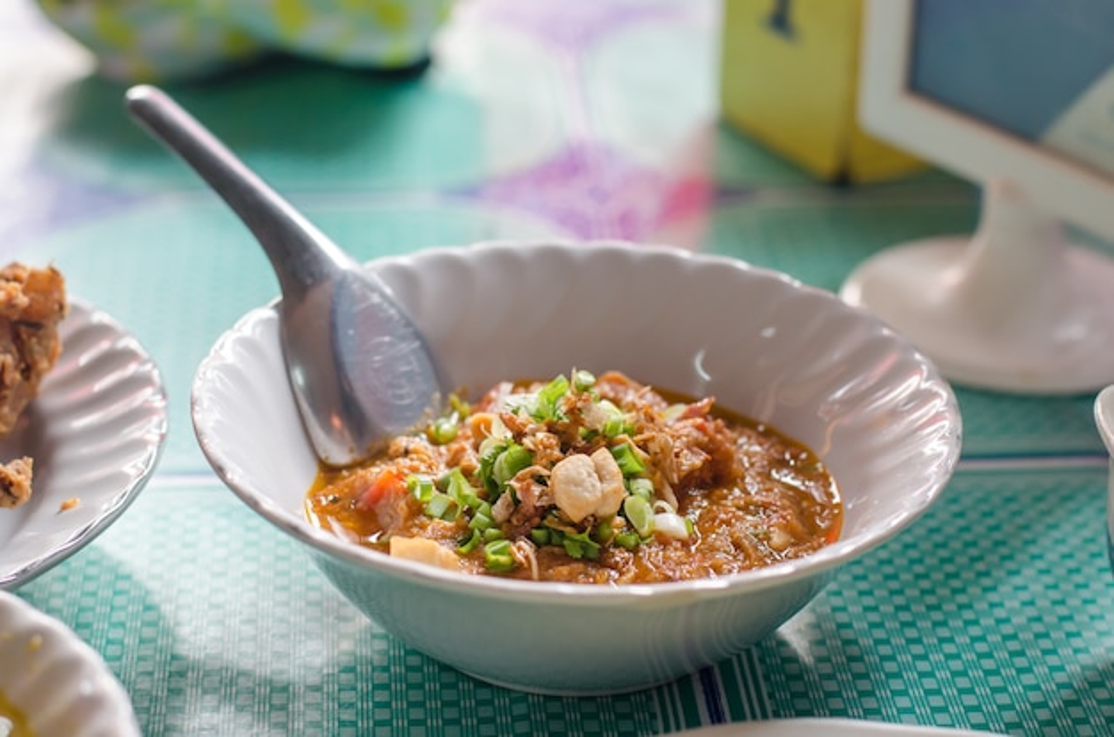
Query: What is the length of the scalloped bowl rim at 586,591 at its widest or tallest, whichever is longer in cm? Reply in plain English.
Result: The length of the scalloped bowl rim at 586,591 is about 14.3 centimeters.
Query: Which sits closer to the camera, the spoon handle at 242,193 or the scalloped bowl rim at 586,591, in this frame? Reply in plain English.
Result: Comparing how far the spoon handle at 242,193 and the scalloped bowl rim at 586,591 are from the camera, the nearer is the scalloped bowl rim.
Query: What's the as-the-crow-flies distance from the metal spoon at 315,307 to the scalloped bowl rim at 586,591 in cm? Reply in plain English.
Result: The real-world distance between the metal spoon at 315,307 and the scalloped bowl rim at 586,591 is approximately 13.5 centimeters.
